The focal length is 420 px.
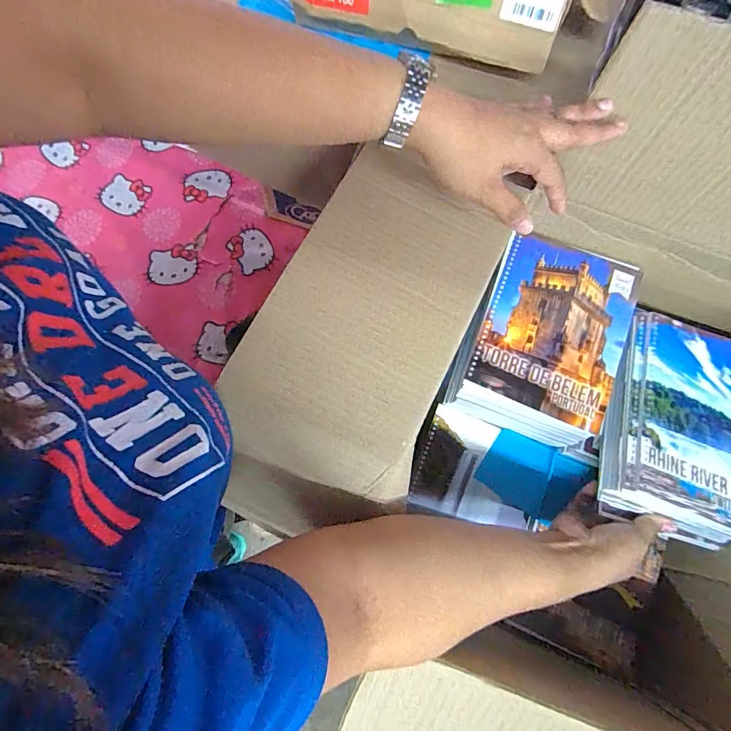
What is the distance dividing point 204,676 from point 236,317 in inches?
22.68

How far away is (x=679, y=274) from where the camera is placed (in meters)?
0.466

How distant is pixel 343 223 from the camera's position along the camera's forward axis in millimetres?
400

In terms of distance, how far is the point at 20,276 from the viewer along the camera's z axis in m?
0.232

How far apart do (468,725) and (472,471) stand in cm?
24.9

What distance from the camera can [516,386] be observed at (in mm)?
433

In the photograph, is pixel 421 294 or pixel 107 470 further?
pixel 421 294

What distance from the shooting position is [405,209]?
41.6cm

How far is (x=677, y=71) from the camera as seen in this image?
0.300 meters

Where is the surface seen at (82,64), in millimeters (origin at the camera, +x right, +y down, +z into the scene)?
(-160, -170, 240)

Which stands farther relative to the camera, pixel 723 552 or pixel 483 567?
pixel 723 552

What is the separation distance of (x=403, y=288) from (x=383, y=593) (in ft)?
0.827

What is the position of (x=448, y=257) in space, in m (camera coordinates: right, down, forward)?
(0.080, -0.103, 0.407)

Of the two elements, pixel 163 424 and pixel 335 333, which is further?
pixel 335 333

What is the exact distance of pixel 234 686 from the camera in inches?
7.03

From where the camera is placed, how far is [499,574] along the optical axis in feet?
1.088

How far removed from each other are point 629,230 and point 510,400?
21.3cm

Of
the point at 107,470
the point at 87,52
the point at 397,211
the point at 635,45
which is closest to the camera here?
the point at 107,470

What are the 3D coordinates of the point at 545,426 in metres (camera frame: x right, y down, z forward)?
(0.198, 0.067, 0.467)

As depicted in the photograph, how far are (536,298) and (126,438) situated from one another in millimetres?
407

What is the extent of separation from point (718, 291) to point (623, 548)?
0.305 metres

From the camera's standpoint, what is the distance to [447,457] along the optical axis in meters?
0.524

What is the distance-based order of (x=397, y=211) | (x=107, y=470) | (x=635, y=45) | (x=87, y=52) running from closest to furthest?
(x=107, y=470) < (x=87, y=52) < (x=635, y=45) < (x=397, y=211)
